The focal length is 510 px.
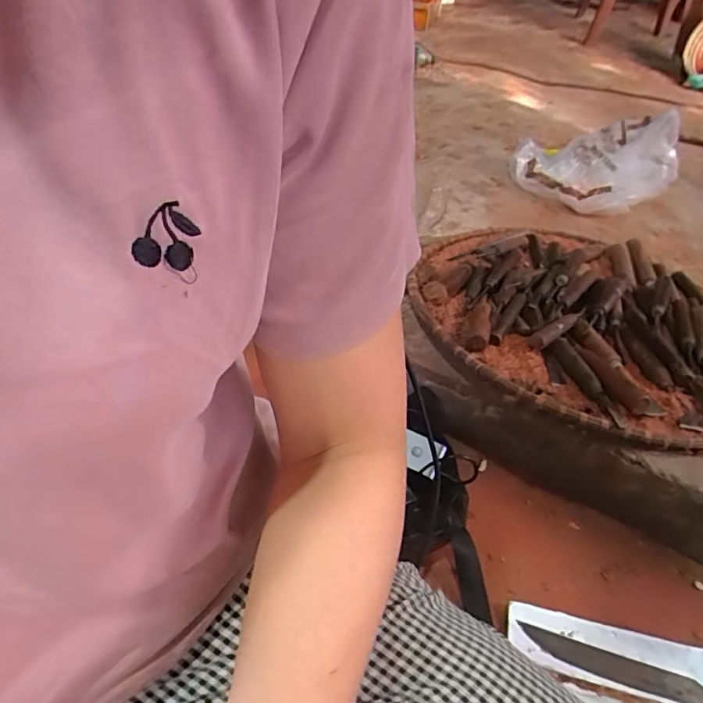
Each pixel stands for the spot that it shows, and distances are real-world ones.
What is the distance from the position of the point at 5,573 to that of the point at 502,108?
1.415m

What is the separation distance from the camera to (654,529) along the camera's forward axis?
0.603 metres

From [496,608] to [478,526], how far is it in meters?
0.092

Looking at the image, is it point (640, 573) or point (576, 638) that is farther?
point (640, 573)

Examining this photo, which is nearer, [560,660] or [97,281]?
[97,281]

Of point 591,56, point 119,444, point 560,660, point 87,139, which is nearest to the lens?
point 87,139

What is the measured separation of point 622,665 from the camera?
0.507 meters

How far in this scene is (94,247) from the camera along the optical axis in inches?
5.76

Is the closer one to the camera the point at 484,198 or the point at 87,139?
the point at 87,139

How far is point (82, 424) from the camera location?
155mm

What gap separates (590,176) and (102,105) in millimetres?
1078

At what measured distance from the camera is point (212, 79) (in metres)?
0.154

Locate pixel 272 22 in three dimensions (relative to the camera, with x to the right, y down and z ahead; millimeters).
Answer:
(-24, -99, 154)

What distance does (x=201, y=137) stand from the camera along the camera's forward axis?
0.158m

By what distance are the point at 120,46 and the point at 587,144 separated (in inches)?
43.41

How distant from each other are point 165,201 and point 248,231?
1.26 inches

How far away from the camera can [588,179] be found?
1.024 meters

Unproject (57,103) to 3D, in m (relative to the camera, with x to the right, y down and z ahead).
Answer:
(-0.078, -0.066, 0.137)

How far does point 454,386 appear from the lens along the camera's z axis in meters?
0.648

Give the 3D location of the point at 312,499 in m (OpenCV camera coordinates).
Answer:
(-0.019, 0.074, 0.256)

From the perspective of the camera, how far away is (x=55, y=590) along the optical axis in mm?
211

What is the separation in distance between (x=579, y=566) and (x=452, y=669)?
309mm

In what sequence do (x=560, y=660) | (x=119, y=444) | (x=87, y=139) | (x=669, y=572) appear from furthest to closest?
(x=669, y=572)
(x=560, y=660)
(x=119, y=444)
(x=87, y=139)
